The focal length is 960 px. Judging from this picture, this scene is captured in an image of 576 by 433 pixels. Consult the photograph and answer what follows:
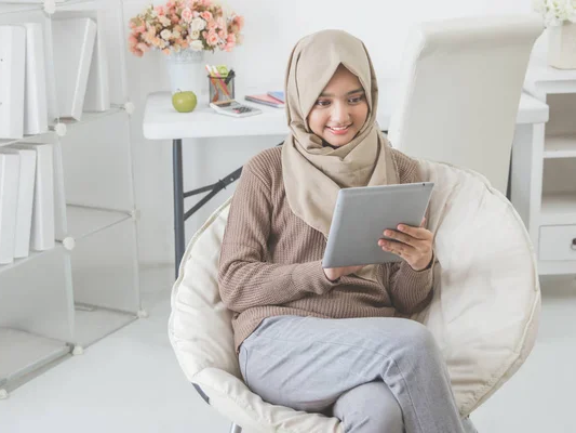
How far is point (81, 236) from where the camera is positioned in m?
3.00

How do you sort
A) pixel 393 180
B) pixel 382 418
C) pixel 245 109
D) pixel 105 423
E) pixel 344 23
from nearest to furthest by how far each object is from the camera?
pixel 382 418
pixel 393 180
pixel 105 423
pixel 245 109
pixel 344 23

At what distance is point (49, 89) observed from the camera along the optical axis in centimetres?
277

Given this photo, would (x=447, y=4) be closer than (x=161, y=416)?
No

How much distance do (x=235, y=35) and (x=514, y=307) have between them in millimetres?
1709

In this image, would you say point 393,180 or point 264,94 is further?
point 264,94

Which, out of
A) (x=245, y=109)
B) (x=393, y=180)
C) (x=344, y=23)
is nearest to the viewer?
(x=393, y=180)

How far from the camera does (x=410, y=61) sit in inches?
97.8

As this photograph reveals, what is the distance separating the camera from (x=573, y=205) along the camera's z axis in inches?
130

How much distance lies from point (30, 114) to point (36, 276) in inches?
29.2

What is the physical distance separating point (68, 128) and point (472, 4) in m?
1.54

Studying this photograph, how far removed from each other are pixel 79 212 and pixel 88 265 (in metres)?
0.36

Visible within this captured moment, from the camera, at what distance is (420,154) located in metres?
2.63

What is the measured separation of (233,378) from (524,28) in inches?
52.5

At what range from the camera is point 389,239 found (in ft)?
5.57

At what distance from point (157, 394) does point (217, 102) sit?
0.94 meters

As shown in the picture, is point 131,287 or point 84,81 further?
point 131,287

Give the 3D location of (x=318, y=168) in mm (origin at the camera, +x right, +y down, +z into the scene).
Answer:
(60, -96, 1921)

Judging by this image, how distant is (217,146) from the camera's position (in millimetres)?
3561

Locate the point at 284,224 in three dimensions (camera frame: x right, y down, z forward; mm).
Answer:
(-6, 16, 1884)

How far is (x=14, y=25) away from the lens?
261 cm

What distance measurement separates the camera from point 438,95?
258cm

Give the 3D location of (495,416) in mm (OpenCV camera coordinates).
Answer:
(546, 525, 2537)
